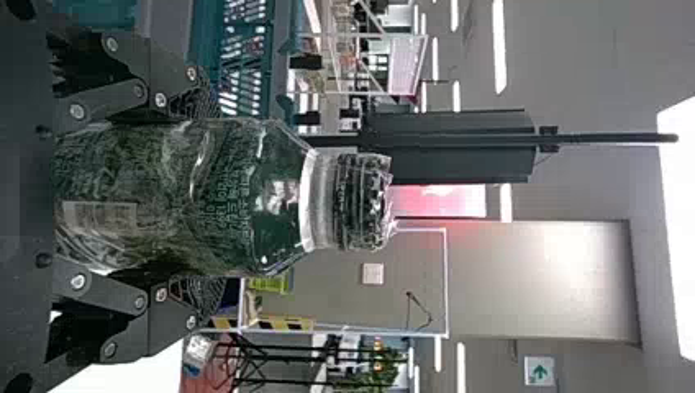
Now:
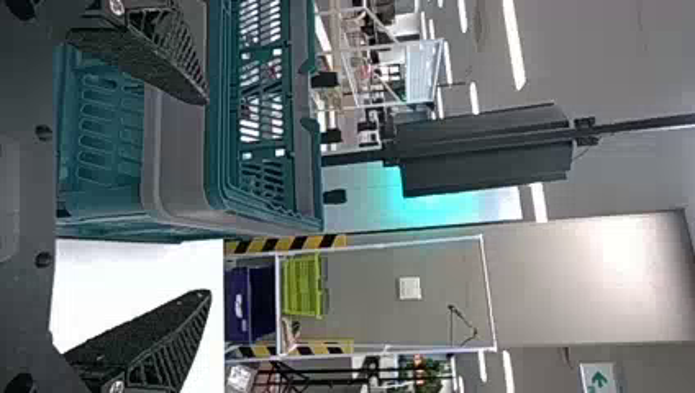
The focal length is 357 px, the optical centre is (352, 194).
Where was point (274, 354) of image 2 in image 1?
[235, 326]
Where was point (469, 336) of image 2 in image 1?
[424, 322]
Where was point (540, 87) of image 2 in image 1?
[518, 93]
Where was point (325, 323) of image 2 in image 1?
[287, 299]
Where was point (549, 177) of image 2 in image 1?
[512, 179]
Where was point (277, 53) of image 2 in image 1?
[260, 30]
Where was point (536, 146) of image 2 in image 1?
[503, 148]
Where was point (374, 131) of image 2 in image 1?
[356, 120]
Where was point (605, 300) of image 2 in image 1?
[552, 298]
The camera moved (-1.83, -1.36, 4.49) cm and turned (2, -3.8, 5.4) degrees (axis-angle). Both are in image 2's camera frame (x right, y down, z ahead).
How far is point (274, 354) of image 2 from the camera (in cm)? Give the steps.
Same point in image 1: (235, 326)
Lens distortion: small
Corrected for the turn = (235, 326) rotated by (-2, 3.8, -5.4) degrees = (273, 347)
Disparity in y = 347 - 354 = -7 px, too small to triangulate
Estimated depth ~ 190.5 cm
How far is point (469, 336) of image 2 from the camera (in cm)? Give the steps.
Same point in image 1: (424, 322)
Lens distortion: small
Corrected for the turn = (424, 322) rotated by (-2, 3.8, -5.4) degrees = (463, 330)
Disparity in x = 463 - 469 = -6 px, too small to triangulate
Estimated depth ~ 201.5 cm
